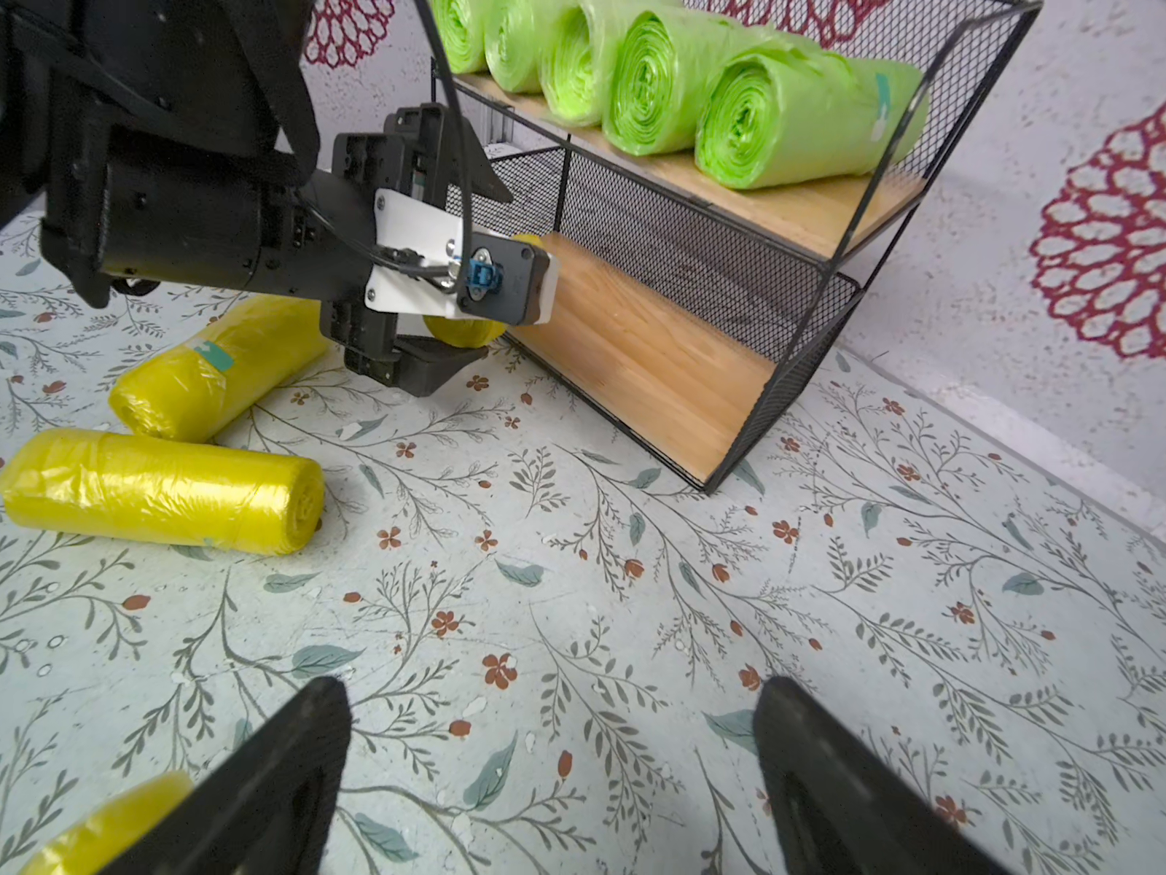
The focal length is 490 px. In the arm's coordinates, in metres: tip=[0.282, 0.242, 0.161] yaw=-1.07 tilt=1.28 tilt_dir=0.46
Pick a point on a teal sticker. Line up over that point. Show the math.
Teal sticker: pixel (208, 351)
Where the gripper would land: (509, 850)
Error right in the picture ≈ -0.196 m
Error up in the picture ≈ 0.204 m
Picture right, in the arm's axes = (cos(yaw), sin(yaw)) = (cos(-1.07), sin(-1.07)) = (0.480, -0.877)
Picture up, in the arm's axes = (-sin(yaw), cos(yaw)) = (0.877, 0.480)
Move = error right · picture right + error up · picture up = -0.196 · (0.480, -0.877) + 0.204 · (0.877, 0.480) = (0.085, 0.270) m
Goal = tip + move = (0.282, 0.242) + (0.085, 0.270) = (0.367, 0.512) m
Length of the move = √(0.085² + 0.270²) = 0.283 m
Lined up before the move (within 0.02 m)? 0.283 ≥ 0.02, so no
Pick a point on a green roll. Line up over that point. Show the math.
Green roll: pixel (806, 114)
Where the gripper would land: (509, 850)
Error right in the picture ≈ 0.106 m
Error up in the picture ≈ 0.215 m
Picture right, in the arm's axes = (cos(yaw), sin(yaw)) = (cos(-1.07), sin(-1.07)) = (0.480, -0.877)
Picture up, in the arm's axes = (-sin(yaw), cos(yaw)) = (0.877, 0.480)
Move = error right · picture right + error up · picture up = 0.106 · (0.480, -0.877) + 0.215 · (0.877, 0.480) = (0.239, 0.010) m
Goal = tip + move = (0.282, 0.242) + (0.239, 0.010) = (0.521, 0.252) m
Length of the move = √(0.239² + 0.010²) = 0.239 m
Lined up before the move (within 0.02 m)? 0.239 ≥ 0.02, so no
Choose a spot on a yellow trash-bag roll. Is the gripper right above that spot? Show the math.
Yellow trash-bag roll: pixel (130, 487)
Where the gripper would land: (509, 850)
Error right in the picture ≈ -0.192 m
Error up in the picture ≈ 0.115 m
Picture right, in the arm's axes = (cos(yaw), sin(yaw)) = (cos(-1.07), sin(-1.07)) = (0.480, -0.877)
Picture up, in the arm's axes = (-sin(yaw), cos(yaw)) = (0.877, 0.480)
Move = error right · picture right + error up · picture up = -0.192 · (0.480, -0.877) + 0.115 · (0.877, 0.480) = (0.009, 0.224) m
Goal = tip + move = (0.282, 0.242) + (0.009, 0.224) = (0.291, 0.466) m
Length of the move = √(0.009² + 0.224²) = 0.224 m
Lined up (within 0.02 m)? 0.224 ≥ 0.02, so no
